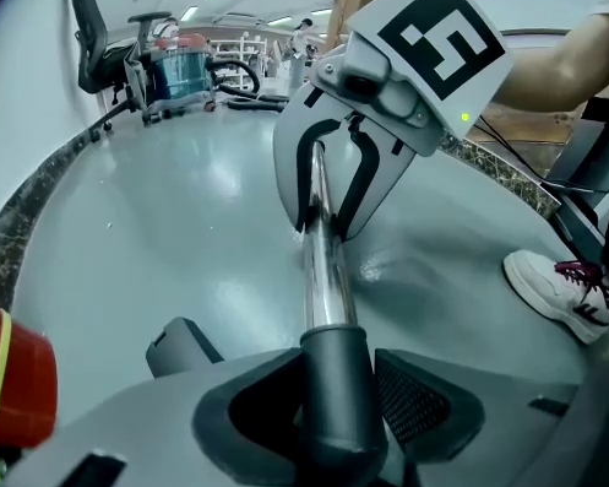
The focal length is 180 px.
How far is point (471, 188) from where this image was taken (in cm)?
42.1

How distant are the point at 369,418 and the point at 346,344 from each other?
0.040m

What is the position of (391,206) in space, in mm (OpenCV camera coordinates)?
(144, -65, 288)

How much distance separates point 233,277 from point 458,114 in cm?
21.9

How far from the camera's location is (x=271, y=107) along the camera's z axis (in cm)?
87.5

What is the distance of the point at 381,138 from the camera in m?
0.123

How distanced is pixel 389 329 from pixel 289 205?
0.140 m

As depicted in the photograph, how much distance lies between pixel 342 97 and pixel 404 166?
0.070 meters

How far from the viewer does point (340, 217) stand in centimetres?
16.7

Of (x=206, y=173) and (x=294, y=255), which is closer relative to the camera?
(x=294, y=255)

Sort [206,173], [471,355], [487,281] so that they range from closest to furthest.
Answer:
[471,355]
[487,281]
[206,173]

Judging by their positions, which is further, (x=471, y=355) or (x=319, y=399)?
(x=471, y=355)

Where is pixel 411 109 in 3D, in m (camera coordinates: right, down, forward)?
(0.066, -0.091, 0.097)

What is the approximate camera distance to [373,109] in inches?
4.38

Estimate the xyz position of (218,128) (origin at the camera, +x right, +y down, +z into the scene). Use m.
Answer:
(-0.316, -0.413, 0.606)

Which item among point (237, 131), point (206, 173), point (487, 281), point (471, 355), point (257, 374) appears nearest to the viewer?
point (257, 374)

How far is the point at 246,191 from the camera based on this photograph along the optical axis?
0.956 feet

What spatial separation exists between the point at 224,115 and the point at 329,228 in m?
0.953

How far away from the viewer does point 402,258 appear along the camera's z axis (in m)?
0.205

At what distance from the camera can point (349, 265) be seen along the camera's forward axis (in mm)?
195

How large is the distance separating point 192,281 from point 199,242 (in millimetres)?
55

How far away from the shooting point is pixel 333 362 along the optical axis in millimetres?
82

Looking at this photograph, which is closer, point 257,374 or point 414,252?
point 257,374
